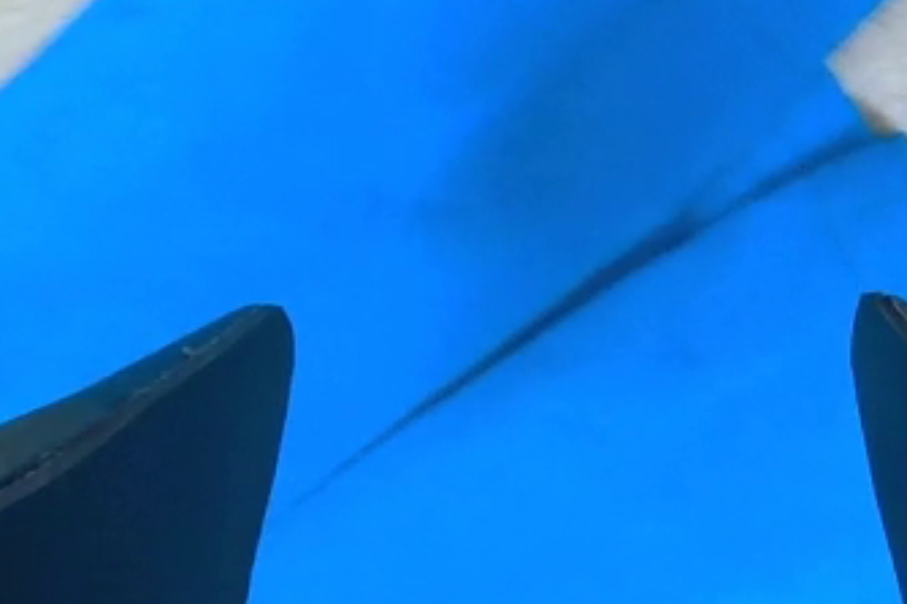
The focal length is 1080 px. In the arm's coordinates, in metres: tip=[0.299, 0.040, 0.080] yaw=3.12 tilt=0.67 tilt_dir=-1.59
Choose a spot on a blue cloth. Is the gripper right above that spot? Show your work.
Blue cloth: pixel (458, 85)
Where the gripper would land: (580, 230)
Gap right in the picture: about -0.022 m
Gap up in the picture: about 0.029 m
Picture right, in the arm's axes = (cos(yaw), sin(yaw)) = (cos(3.12), sin(3.12)) = (-1.000, 0.022)
Picture up, in the arm's axes = (-sin(yaw), cos(yaw)) = (-0.022, -1.000)
Move = gap right * picture right + gap up * picture up = -0.022 * (-1.000, 0.022) + 0.029 * (-0.022, -1.000) = (0.021, -0.029) m
New position = tip + move = (0.299, 0.040) + (0.021, -0.029) = (0.320, 0.011) m
Distance to move = sqrt(0.021^2 + (-0.029)^2) = 0.036 m
Lined up (within 0.02 m)? 0.036 >= 0.02, so no
